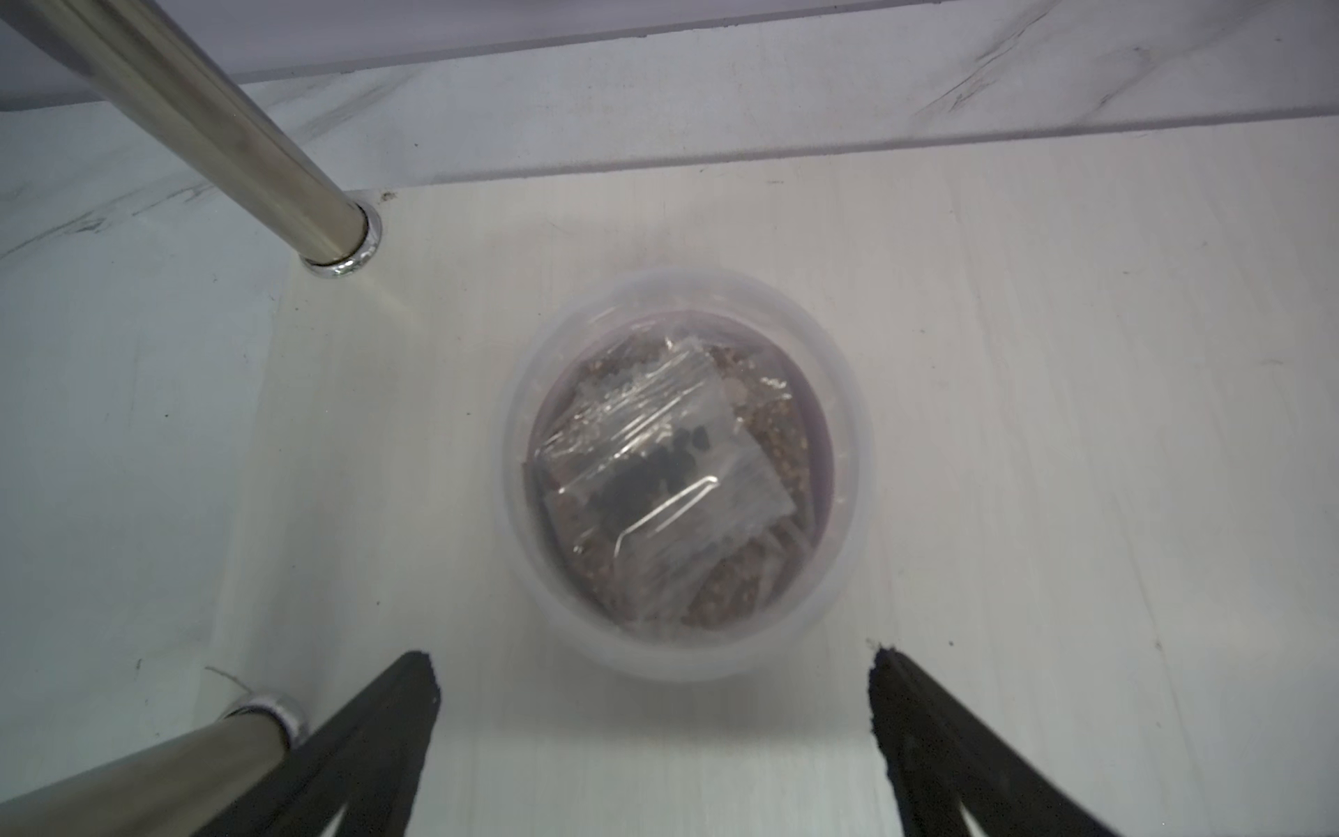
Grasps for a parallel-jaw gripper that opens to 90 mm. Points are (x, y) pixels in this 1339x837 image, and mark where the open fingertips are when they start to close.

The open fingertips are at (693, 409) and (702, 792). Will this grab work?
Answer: No

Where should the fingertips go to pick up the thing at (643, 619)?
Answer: [[502, 570], [834, 423]]

